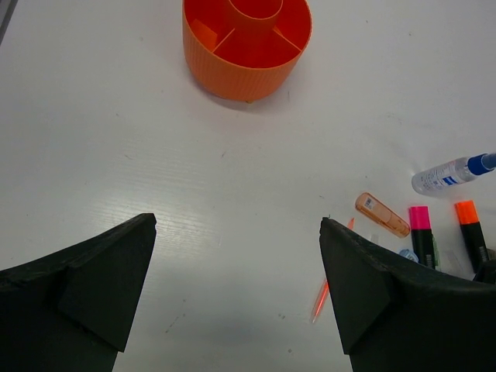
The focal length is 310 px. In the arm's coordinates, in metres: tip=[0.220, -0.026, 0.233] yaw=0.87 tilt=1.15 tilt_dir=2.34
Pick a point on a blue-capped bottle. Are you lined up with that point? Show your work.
Blue-capped bottle: pixel (460, 170)
Where the gripper would land if lowered straight down: (201, 249)
Error right in the picture ~ 0.303 m
Error up in the picture ~ 0.095 m
Picture right, in the arm's axes = (cos(yaw), sin(yaw)) = (cos(0.87), sin(0.87)) = (0.645, 0.764)
Picture up, in the arm's axes = (-sin(yaw), cos(yaw)) = (-0.764, 0.645)
Move = error right * picture right + error up * picture up = 0.303 * (0.645, 0.764) + 0.095 * (-0.764, 0.645) = (0.123, 0.293) m
Target = tip + move = (0.220, -0.026) + (0.123, 0.293) = (0.343, 0.267) m
Length of the move = sqrt(0.123**2 + 0.293**2) = 0.318 m
Lined up (within 0.02 m)? 0.318 >= 0.02, so no
